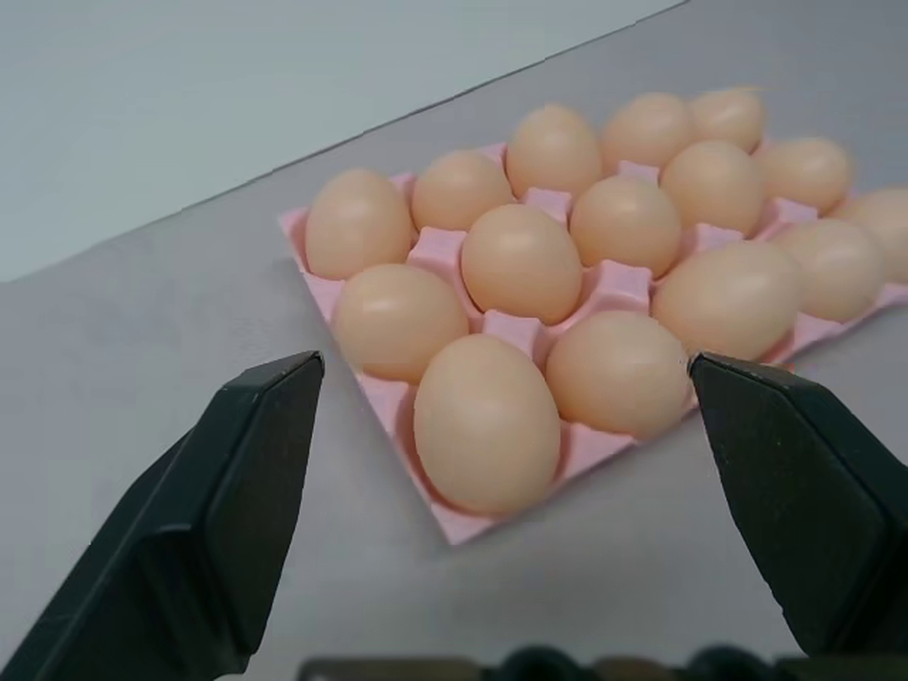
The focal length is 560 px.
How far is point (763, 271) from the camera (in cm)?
17.0
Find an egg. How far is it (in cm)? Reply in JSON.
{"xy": [487, 426], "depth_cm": 13.6}
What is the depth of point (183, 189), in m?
0.257
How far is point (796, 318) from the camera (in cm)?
18.1
